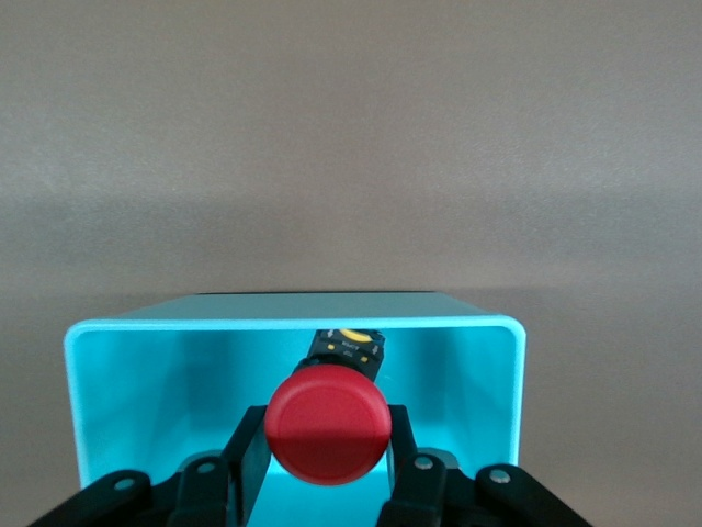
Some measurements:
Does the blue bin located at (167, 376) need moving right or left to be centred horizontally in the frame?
Right

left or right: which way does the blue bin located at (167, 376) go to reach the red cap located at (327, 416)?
Right

